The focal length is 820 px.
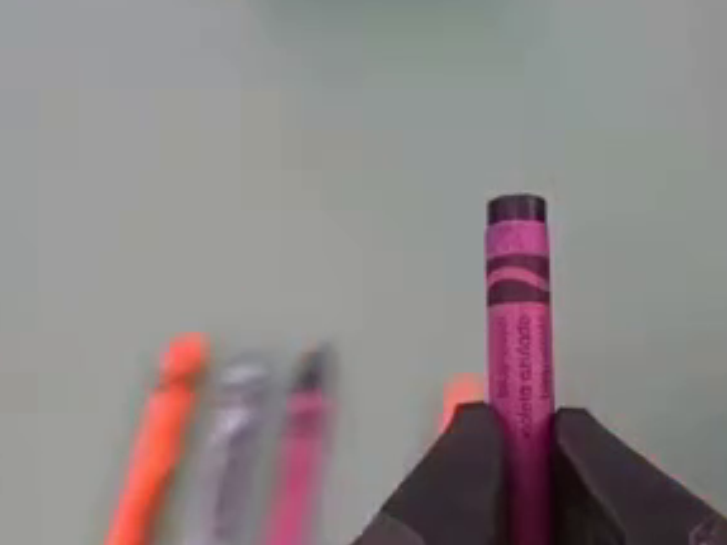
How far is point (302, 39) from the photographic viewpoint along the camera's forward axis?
0.26 m

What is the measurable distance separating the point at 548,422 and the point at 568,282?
0.14 m

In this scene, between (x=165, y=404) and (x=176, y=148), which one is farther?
(x=176, y=148)

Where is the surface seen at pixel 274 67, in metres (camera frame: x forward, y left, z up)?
(0.254, 0.026, 0.061)

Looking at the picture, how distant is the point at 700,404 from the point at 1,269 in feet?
0.62

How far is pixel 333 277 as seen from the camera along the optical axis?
0.23 meters

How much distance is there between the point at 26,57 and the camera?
255mm

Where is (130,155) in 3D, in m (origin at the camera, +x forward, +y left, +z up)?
(0.242, 0.065, 0.033)

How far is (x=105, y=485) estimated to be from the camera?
20.4 centimetres

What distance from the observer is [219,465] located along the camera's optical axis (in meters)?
0.20

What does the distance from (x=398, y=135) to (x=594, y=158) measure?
5.9cm

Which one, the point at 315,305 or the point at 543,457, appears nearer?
the point at 543,457

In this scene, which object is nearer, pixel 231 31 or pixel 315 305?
pixel 315 305

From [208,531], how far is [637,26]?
19.8 cm

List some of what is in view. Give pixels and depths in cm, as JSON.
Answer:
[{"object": "purple crayon", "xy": [515, 353], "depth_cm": 9.8}]

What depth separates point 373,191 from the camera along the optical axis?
237mm

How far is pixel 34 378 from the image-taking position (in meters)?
0.22

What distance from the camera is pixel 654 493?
0.248ft
